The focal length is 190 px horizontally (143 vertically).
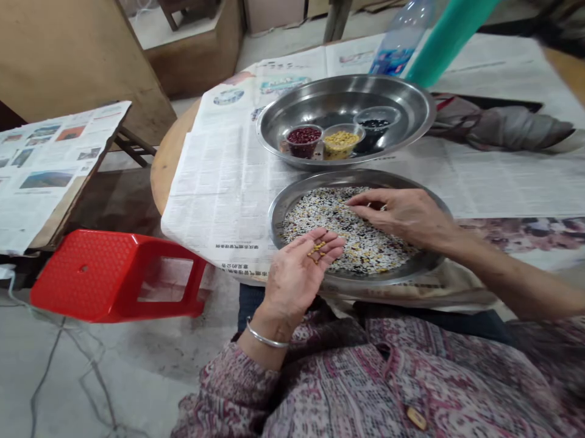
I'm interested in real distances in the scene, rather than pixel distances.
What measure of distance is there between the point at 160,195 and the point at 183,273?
0.639 m

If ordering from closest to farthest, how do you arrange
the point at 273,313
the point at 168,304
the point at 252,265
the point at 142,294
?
the point at 273,313 < the point at 252,265 < the point at 168,304 < the point at 142,294

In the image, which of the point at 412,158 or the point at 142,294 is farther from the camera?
the point at 142,294

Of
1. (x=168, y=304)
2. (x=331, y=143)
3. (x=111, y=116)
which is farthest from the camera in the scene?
(x=111, y=116)

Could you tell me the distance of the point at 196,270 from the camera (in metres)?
0.690

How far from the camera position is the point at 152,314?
18.73 inches

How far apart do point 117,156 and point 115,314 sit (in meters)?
1.576

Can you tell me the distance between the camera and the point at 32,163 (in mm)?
550

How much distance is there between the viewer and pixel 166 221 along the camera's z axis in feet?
1.220

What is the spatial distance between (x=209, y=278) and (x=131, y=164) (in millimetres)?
1242

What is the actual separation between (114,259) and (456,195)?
73.8cm

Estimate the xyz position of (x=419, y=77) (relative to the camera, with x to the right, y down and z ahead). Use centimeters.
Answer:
(23.7, -37.6, 50.7)

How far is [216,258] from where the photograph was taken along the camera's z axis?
1.114ft

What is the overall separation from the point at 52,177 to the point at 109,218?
0.536 meters

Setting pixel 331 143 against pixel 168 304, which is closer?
pixel 331 143

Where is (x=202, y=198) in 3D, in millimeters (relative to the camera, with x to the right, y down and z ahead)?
(-195, -63, 398)

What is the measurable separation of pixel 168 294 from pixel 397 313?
0.875 m

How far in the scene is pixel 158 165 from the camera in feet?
1.490

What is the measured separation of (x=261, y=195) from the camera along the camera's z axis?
0.399m

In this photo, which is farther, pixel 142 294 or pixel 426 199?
pixel 142 294

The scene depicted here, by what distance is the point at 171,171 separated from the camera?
44.2 centimetres

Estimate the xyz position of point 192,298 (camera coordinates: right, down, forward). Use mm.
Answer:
(-379, 417, 676)

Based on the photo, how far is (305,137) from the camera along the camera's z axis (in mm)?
376
